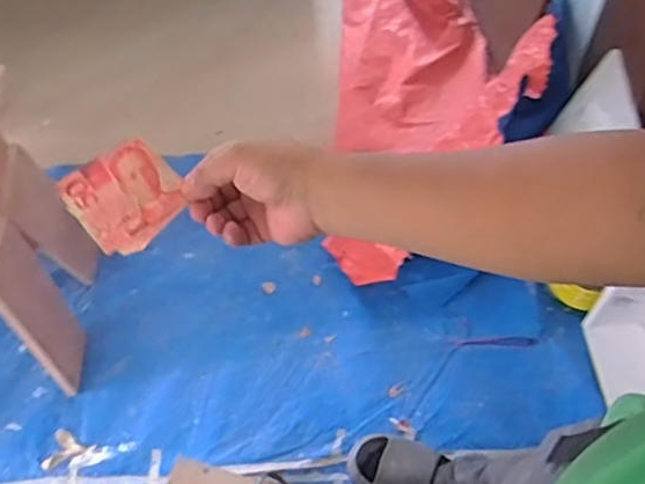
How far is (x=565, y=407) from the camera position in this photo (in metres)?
1.386

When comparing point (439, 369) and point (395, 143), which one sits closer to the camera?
point (439, 369)

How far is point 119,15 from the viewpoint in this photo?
208.7cm

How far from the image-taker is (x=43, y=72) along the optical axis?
6.998ft

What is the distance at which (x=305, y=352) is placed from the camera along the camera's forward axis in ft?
4.914

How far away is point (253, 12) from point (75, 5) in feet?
1.729

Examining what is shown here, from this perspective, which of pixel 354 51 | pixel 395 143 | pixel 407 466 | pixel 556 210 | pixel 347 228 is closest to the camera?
pixel 556 210

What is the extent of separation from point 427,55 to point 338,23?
0.295 metres

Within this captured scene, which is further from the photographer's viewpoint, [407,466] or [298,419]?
[298,419]

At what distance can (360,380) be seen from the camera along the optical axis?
1453 mm

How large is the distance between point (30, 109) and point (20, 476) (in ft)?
3.288

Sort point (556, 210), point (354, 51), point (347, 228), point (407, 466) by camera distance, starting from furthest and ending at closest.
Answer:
point (354, 51) → point (407, 466) → point (347, 228) → point (556, 210)

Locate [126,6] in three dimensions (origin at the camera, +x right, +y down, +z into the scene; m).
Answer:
(-0.562, -0.677, 2.078)

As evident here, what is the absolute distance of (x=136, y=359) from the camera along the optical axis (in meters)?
1.531

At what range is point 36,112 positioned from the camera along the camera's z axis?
1971 millimetres

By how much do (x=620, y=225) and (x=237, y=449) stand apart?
1141 mm

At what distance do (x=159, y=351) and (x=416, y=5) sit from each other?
111.4 cm

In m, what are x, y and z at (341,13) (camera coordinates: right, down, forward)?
(0.052, -0.637, 1.990)

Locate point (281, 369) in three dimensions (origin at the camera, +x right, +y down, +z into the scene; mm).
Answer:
(-84, 265, 1484)

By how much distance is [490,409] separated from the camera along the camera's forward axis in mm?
1412

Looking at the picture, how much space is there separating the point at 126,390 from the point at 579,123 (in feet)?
3.522

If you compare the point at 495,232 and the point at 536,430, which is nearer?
the point at 495,232

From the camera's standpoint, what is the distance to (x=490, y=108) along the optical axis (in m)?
1.512
